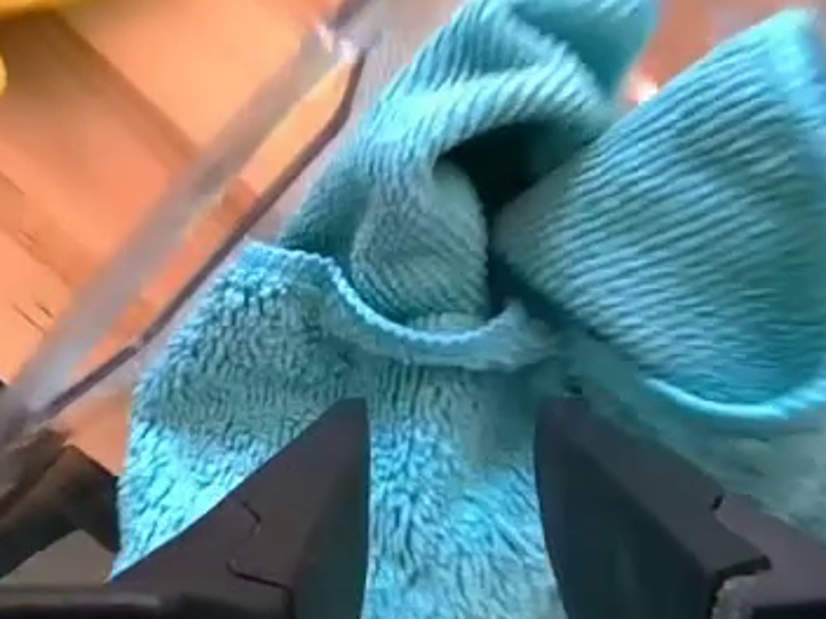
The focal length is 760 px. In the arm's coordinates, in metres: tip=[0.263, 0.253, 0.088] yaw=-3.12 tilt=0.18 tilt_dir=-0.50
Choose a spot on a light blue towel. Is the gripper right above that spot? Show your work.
Light blue towel: pixel (545, 247)
Spot straight below the gripper: (471, 383)
Gap right in the picture: about 0.010 m
Gap up in the picture: about 0.023 m
Picture right, in the arm's axes = (cos(yaw), sin(yaw)) = (cos(-3.12), sin(-3.12)) = (-1.000, -0.022)
Picture up, in the arm's axes = (-sin(yaw), cos(yaw)) = (0.022, -1.000)
Move = gap right * picture right + gap up * picture up = 0.010 * (-1.000, -0.022) + 0.023 * (0.022, -1.000) = (-0.009, -0.023) m
Target = tip + move = (0.263, 0.253) + (-0.009, -0.023) = (0.254, 0.230) m
Length of the move = sqrt((-0.009)^2 + (-0.023)^2) = 0.025 m
Lined up (within 0.02 m)? 0.025 >= 0.02, so no
